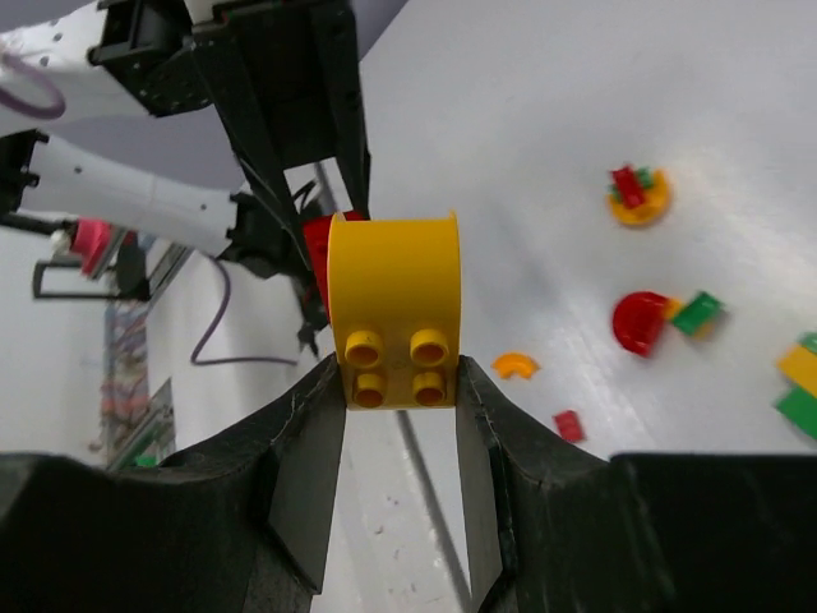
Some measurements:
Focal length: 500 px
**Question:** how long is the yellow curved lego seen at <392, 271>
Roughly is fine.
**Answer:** roughly 5cm

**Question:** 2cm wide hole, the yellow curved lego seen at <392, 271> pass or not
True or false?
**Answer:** false

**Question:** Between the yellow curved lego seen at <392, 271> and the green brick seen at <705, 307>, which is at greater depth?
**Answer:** the green brick

